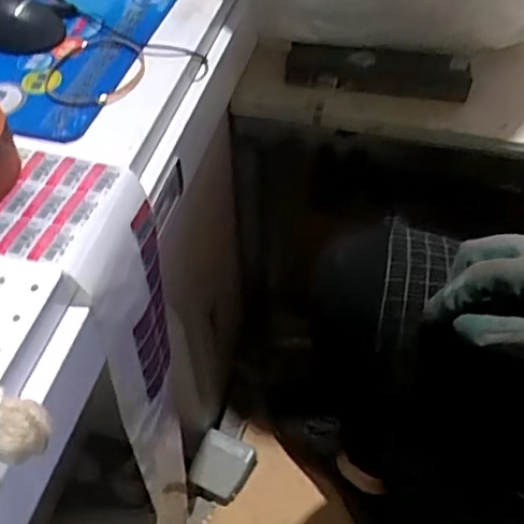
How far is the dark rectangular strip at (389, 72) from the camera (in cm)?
78.7
